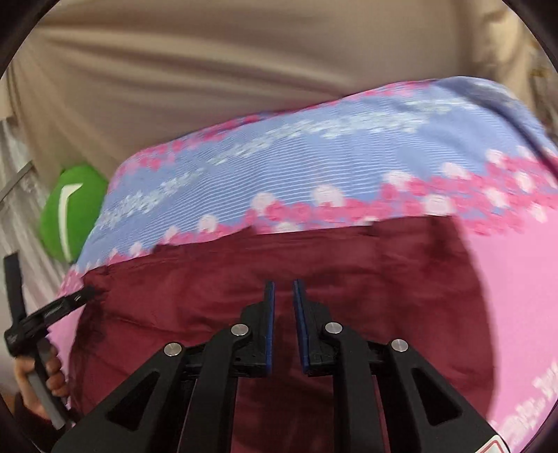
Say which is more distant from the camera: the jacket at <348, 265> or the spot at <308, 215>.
Probably the spot at <308, 215>.
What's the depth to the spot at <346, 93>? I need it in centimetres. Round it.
It's 39 centimetres away.
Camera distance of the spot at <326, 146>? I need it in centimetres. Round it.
About 32 centimetres.
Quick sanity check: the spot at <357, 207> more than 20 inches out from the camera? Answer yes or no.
no
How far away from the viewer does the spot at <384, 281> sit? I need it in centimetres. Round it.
I'd say 17 centimetres.
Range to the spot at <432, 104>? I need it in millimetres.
Approximately 283 millimetres.
